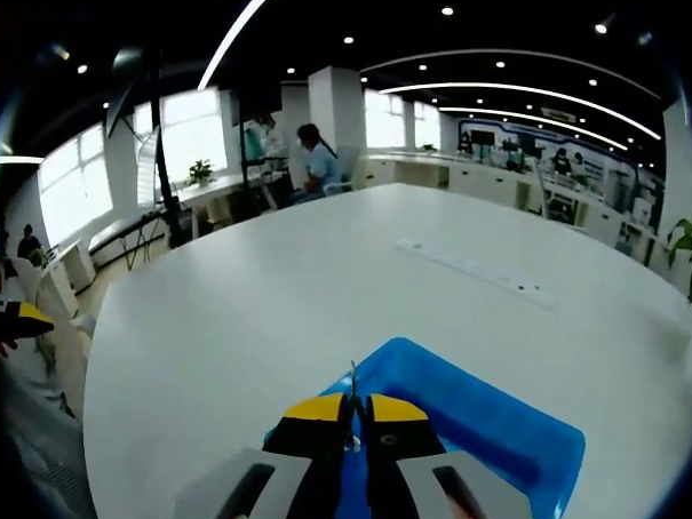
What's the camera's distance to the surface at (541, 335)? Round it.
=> 21 cm
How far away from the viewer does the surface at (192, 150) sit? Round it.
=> 327 cm
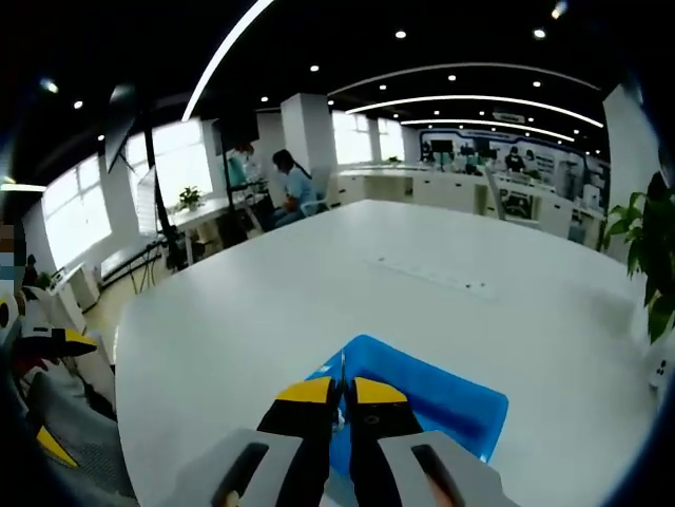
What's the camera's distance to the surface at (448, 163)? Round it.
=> 432 cm
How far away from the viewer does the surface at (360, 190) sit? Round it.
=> 303 cm
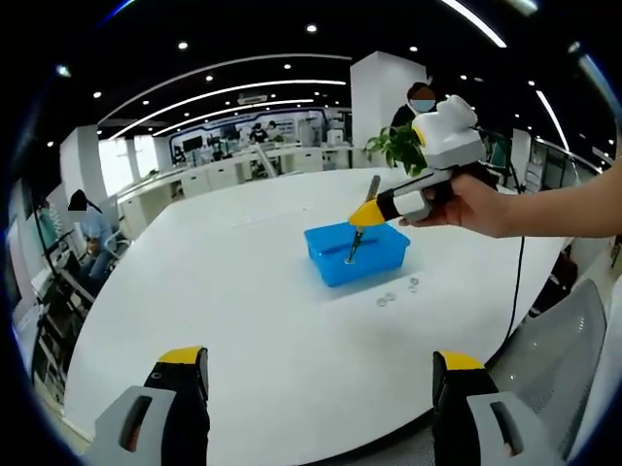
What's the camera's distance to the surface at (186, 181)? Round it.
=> 213 cm
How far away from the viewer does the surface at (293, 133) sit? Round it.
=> 480 cm
